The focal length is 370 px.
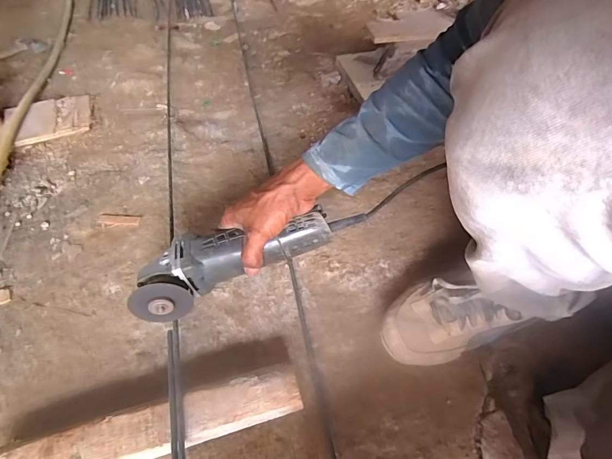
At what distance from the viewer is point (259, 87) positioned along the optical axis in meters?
1.069

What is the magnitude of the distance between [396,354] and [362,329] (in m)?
0.061

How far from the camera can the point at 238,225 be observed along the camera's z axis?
46.1 centimetres

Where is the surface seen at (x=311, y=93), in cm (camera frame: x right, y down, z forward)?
(1.7, -37.3, 102.6)

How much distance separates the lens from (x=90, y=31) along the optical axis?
137.0cm

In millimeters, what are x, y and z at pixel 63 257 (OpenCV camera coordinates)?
(-411, 48, 636)

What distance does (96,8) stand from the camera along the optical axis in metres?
1.530

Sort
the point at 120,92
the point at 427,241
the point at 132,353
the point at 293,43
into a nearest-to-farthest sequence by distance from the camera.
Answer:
1. the point at 132,353
2. the point at 427,241
3. the point at 120,92
4. the point at 293,43

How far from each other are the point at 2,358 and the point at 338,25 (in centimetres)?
147.2

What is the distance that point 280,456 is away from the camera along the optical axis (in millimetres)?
417

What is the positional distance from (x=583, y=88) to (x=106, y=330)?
588 mm

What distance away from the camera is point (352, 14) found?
1.592 metres

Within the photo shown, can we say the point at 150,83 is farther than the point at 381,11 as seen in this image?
No

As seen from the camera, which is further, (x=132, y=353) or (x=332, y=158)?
(x=132, y=353)

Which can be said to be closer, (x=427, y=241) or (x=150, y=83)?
(x=427, y=241)

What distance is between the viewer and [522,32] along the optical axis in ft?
0.466

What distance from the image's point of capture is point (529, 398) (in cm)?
47.7

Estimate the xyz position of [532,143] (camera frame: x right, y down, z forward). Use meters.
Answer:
(0.090, -0.034, 0.148)

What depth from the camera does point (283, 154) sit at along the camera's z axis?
80.6 cm

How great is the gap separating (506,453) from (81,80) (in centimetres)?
130.4

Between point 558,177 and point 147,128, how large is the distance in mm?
950

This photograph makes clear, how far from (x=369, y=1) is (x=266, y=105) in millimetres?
1064

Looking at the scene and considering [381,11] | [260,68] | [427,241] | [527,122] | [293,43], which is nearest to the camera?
[527,122]
